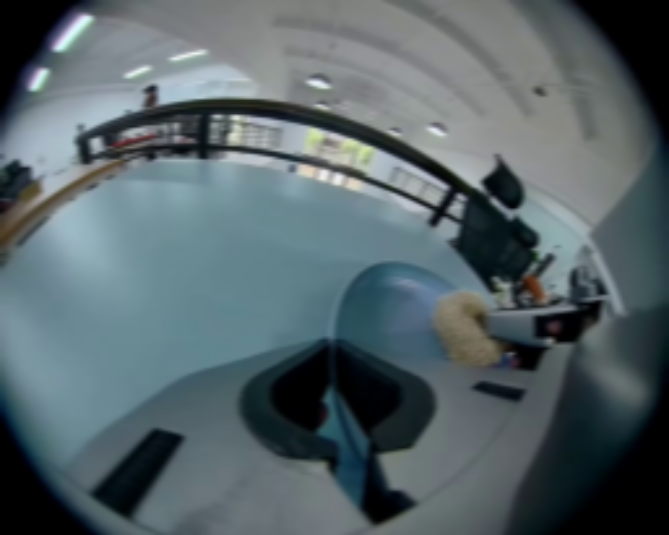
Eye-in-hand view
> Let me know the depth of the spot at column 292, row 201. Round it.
32 cm.
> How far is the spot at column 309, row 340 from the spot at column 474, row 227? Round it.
69 cm.
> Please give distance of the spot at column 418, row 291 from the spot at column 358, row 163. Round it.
695 cm.
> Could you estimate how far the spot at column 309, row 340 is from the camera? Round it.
12 cm.
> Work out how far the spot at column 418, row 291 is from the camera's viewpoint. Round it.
19 cm.
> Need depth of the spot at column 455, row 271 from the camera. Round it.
33 cm.
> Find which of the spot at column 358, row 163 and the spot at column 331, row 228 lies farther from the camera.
The spot at column 358, row 163.
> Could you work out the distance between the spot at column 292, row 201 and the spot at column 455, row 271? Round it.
42 cm.
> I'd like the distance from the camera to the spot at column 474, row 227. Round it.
48 cm.
